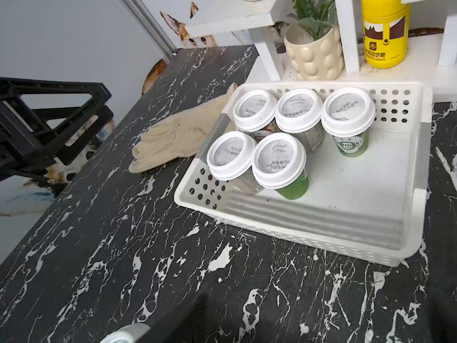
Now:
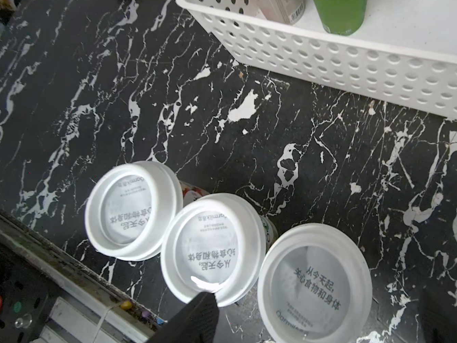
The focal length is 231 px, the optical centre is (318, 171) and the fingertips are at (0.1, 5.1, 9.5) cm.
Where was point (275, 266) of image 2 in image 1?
out of view
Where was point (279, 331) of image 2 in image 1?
out of view
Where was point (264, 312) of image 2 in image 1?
out of view
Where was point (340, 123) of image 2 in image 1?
[292, 269]
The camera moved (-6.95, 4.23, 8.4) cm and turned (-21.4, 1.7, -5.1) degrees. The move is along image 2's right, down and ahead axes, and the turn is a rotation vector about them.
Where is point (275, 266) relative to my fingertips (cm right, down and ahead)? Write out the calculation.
Match in image 1: out of view, so can't triangulate
Estimated depth: about 14.3 cm
Right of the camera: about -2.7 cm
Down from the camera: about 5.5 cm
Offset = (right, down, depth) - fingertips = (-2.7, 5.5, 14.3) - (0.1, 5.1, 9.5) = (-2.8, 0.4, 4.8) cm
Between the fingers? no
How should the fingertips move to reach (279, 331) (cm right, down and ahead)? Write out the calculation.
Match in image 1: out of view, so can't triangulate
Estimated depth: about 13.2 cm
Right of the camera: about -2.2 cm
Down from the camera: about 8.5 cm
Offset = (right, down, depth) - fingertips = (-2.2, 8.5, 13.2) - (0.1, 5.1, 9.5) = (-2.3, 3.4, 3.7) cm
Between the fingers? no
